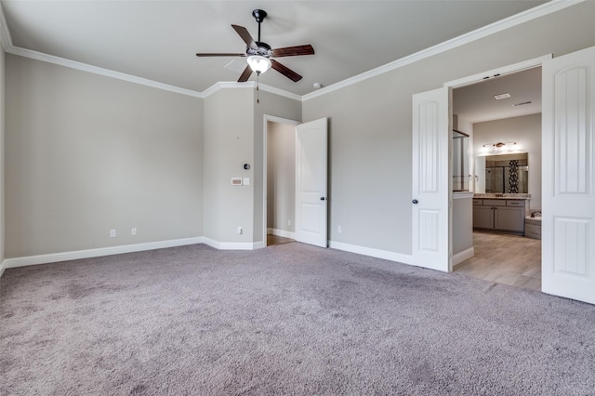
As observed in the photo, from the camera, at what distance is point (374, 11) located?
9.75 feet

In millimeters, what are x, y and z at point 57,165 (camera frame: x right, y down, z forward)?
(-3525, -484, 4113)

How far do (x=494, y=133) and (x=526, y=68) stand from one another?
548 cm

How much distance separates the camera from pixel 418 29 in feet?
10.8

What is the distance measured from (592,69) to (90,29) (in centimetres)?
528

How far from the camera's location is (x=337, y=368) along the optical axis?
171 cm

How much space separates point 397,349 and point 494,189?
766 centimetres

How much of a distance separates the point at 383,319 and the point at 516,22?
3461 millimetres

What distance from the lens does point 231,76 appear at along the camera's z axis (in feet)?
15.4

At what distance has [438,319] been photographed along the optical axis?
236cm

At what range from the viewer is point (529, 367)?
1726 millimetres

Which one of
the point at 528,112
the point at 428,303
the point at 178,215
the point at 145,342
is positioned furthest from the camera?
the point at 528,112

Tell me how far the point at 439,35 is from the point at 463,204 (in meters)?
2.49

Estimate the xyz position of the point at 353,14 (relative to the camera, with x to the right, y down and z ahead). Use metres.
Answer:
(0.60, -1.97, 3.02)

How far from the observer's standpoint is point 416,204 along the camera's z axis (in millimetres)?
3936

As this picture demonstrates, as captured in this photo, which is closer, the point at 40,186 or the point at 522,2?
the point at 522,2

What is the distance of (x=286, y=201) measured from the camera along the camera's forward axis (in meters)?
6.46

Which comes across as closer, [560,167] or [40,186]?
[560,167]

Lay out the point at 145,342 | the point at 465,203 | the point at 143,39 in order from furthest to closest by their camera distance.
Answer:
the point at 465,203 > the point at 143,39 > the point at 145,342

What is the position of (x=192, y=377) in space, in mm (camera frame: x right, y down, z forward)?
(-608, 1045, 1629)

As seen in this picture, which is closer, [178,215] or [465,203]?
[465,203]

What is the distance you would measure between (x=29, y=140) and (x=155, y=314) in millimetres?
3422

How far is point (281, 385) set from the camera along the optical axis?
157 cm
